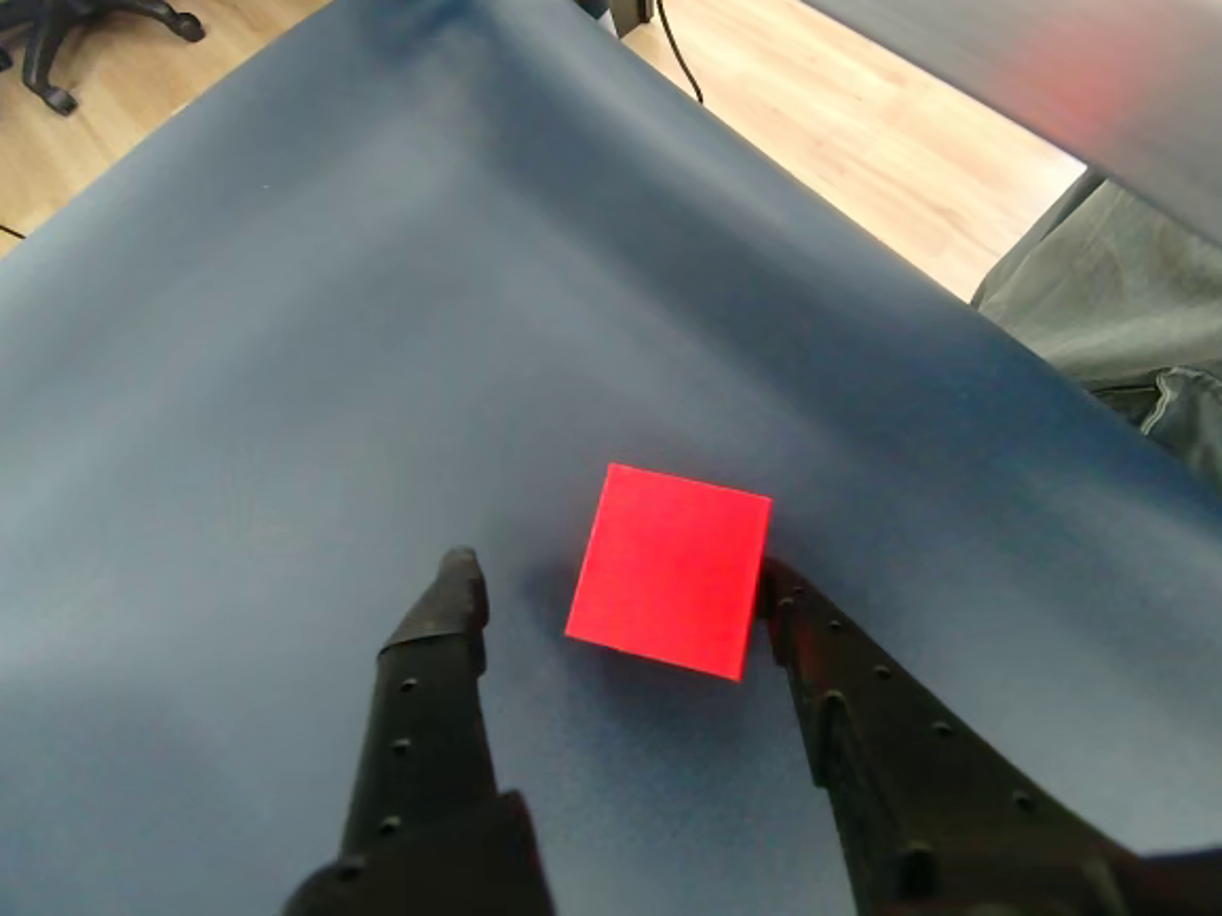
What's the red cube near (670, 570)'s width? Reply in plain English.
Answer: About 3.9cm across.
